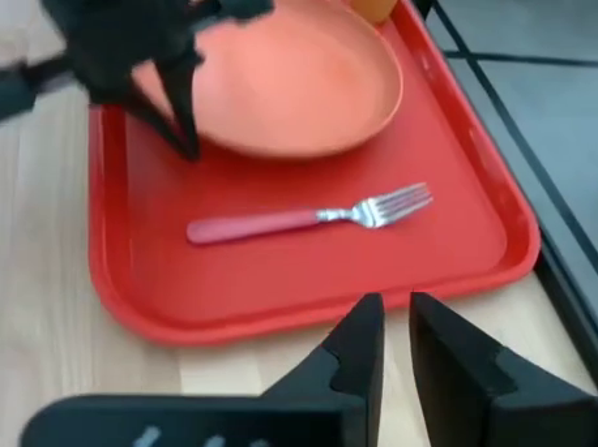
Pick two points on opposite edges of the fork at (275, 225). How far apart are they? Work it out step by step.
Actual size: about 20.0 cm
Edges: (189, 240), (431, 200)
Size in pixels = sqrt((431 - 189)^2 + (240 - 200)^2) = 245 px
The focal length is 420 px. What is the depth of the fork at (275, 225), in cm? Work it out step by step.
Depth = focal length * actual size / size in pixels = 420 * 20.0 / 245 = 34.3 cm
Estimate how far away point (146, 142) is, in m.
0.336
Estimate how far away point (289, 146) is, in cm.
36.6
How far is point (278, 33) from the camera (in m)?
0.436
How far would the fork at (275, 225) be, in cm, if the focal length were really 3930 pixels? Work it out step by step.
Depth = focal length * actual size / size in pixels = 3930 * 20.0 / 245 = 320.8 cm
